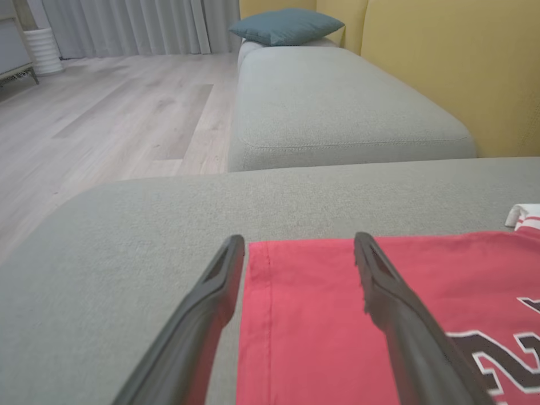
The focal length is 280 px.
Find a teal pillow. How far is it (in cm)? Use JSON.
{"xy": [283, 25], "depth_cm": 142.0}
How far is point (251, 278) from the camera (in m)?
0.24
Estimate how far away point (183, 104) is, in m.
1.76
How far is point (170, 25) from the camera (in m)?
2.99
